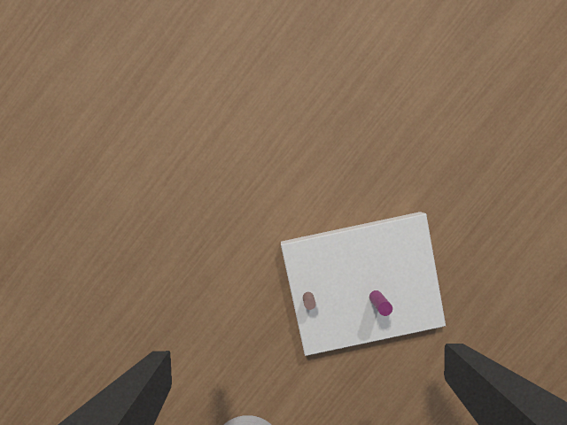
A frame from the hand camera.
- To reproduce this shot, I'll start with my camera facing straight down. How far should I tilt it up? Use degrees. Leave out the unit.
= 6
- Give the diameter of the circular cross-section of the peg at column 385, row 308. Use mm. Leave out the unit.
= 7
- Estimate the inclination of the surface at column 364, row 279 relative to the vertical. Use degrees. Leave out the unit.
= 90
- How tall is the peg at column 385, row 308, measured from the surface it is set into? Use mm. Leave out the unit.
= 18
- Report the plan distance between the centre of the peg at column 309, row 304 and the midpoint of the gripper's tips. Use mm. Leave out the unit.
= 11
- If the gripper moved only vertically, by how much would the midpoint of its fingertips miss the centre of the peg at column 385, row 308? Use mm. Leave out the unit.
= 41
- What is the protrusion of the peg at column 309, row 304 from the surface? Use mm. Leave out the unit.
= 10
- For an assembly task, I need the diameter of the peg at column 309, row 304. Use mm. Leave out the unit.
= 6
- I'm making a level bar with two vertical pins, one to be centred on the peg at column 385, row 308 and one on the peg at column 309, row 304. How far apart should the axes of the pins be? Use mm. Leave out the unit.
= 35
